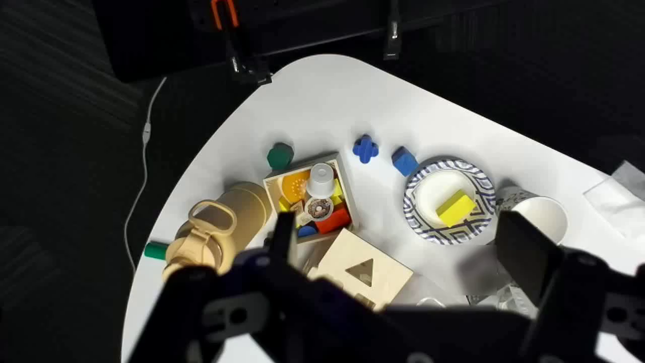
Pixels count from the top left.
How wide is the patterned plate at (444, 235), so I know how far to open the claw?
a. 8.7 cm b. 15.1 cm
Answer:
b. 15.1 cm
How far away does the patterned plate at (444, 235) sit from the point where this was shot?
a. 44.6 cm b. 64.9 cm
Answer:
b. 64.9 cm
